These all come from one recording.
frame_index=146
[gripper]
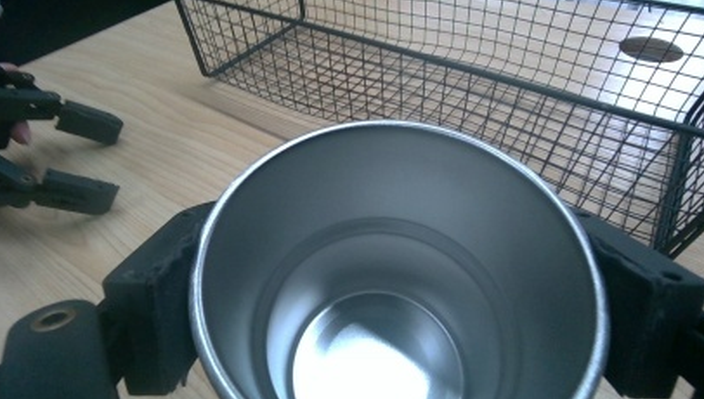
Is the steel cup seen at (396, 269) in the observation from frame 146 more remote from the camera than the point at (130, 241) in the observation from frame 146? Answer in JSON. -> {"result": false}
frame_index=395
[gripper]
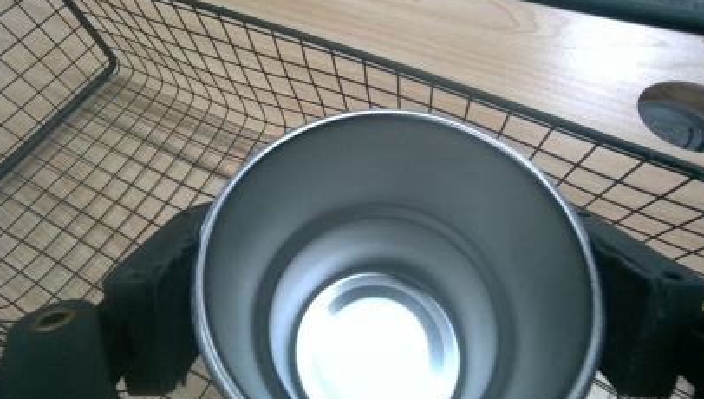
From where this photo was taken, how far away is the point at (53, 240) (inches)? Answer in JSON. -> {"result_in": 7.6}
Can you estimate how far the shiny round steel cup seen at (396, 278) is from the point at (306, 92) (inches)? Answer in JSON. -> {"result_in": 5.9}
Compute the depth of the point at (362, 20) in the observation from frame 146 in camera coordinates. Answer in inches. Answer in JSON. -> {"result_in": 16.8}
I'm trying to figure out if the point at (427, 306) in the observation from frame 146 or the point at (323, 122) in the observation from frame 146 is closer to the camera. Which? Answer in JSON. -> {"result": "point at (427, 306) in the observation from frame 146"}
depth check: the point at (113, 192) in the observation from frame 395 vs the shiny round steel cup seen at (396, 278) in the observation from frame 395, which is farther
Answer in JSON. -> {"result": "point at (113, 192) in the observation from frame 395"}
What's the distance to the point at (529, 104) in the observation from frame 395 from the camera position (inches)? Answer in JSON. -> {"result_in": 8.5}
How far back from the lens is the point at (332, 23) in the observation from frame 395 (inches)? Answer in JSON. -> {"result_in": 10.3}
